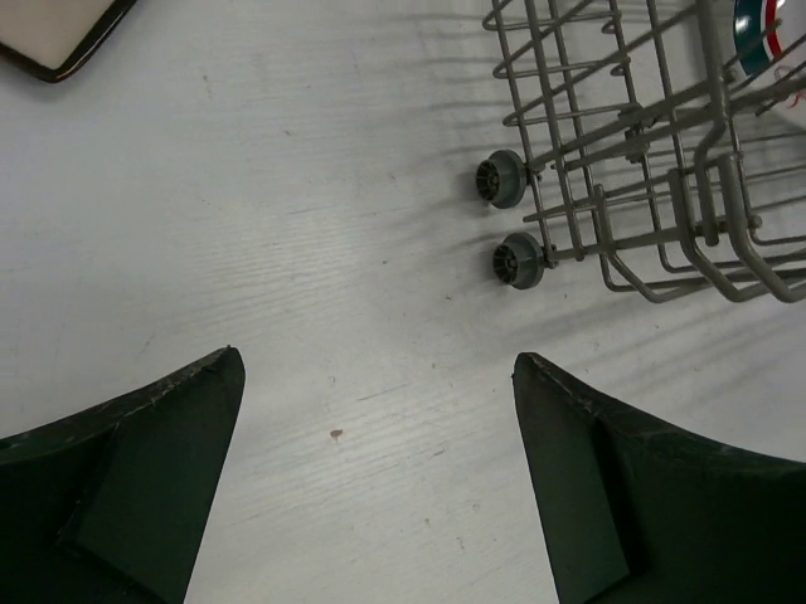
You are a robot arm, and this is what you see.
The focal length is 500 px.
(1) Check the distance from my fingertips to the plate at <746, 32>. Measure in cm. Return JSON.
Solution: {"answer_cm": 44.4}
